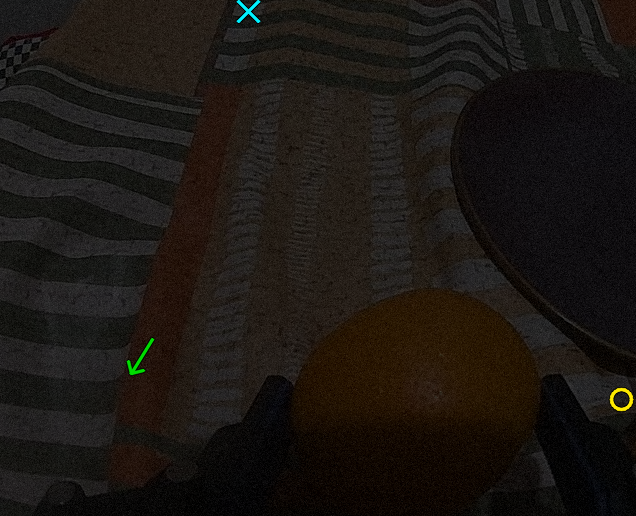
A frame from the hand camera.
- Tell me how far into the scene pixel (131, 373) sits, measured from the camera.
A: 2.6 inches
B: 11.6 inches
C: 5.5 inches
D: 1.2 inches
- C
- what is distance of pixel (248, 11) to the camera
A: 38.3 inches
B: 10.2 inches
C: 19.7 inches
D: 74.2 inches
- B
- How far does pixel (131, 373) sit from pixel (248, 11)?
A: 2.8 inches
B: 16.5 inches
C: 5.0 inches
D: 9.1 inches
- D
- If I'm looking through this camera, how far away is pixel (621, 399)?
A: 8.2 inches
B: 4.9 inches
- B
